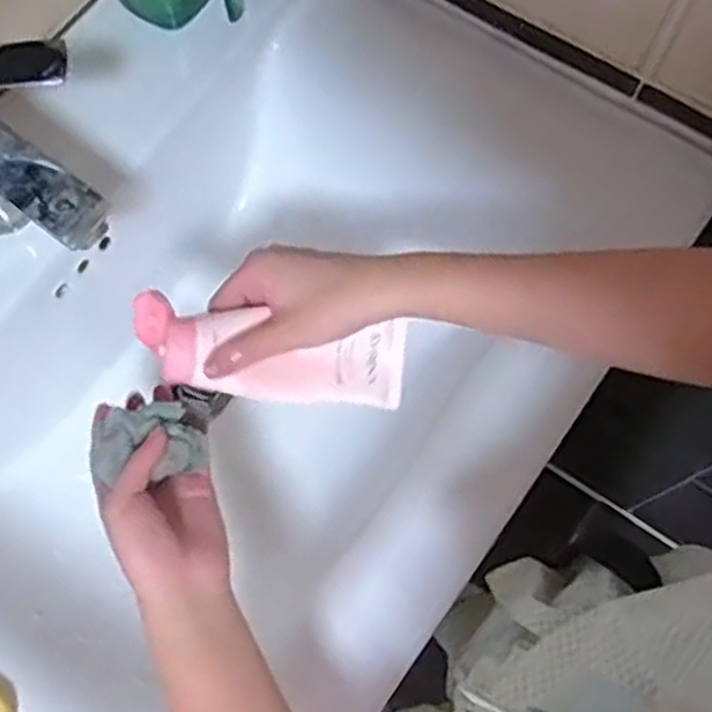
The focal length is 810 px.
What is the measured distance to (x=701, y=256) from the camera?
0.42 m

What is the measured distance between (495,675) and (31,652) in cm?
31.3

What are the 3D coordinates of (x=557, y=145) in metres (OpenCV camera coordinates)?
(0.157, -0.166, 0.661)

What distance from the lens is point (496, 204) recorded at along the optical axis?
705mm

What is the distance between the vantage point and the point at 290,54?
0.72 m

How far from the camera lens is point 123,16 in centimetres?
65.7

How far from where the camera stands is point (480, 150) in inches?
27.38

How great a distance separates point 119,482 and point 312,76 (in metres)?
0.42

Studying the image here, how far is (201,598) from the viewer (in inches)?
17.06

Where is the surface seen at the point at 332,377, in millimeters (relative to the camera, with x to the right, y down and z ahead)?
(-16, 14, 492)

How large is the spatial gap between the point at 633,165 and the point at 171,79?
1.244 ft

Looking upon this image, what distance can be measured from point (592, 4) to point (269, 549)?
479 mm

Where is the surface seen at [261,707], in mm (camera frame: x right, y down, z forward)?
(-49, 179, 407)

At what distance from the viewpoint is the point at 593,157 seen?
649mm

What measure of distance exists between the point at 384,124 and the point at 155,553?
43.7 centimetres

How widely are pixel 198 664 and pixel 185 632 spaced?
1.8 centimetres

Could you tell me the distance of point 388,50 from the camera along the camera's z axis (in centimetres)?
68.4

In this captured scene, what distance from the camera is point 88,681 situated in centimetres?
54.6
